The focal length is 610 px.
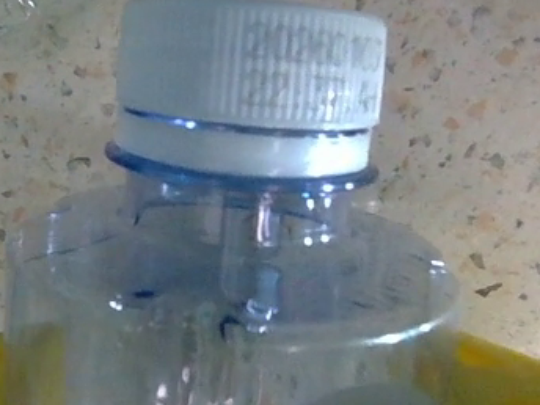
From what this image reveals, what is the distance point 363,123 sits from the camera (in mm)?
72

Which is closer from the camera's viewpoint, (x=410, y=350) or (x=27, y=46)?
(x=410, y=350)

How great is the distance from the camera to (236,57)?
6.4 cm

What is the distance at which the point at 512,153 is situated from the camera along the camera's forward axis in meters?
0.100

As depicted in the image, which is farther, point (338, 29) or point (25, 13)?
point (25, 13)

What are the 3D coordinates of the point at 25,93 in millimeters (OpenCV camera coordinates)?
(-44, -19, 104)

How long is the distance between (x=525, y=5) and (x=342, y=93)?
0.145 ft

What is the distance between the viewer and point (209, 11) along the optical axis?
0.207 feet

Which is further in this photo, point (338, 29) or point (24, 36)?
point (24, 36)

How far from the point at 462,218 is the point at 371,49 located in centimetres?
4.4

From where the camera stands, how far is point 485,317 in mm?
108

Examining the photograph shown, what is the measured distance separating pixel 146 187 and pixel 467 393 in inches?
1.71

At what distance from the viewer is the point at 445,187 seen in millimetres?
103

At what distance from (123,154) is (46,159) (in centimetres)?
4.2

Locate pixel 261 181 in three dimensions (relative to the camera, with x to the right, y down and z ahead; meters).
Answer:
(-0.001, -0.002, 0.068)

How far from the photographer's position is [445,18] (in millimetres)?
96

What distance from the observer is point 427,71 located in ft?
0.321

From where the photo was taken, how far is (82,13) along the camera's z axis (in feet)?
0.328

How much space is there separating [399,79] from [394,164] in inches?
0.55

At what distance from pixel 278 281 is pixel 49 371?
0.026 metres

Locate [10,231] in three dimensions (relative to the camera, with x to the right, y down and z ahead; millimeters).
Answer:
(-48, 5, 111)
